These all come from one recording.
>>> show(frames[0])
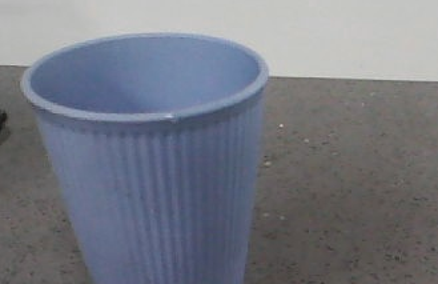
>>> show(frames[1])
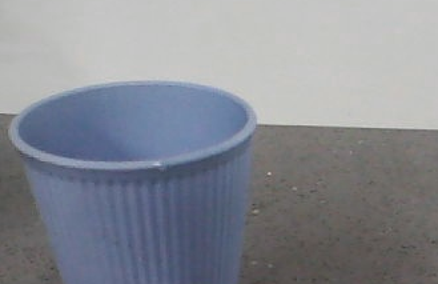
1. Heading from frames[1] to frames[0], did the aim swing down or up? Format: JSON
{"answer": "down"}
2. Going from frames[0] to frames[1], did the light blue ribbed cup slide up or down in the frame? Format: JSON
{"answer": "down"}
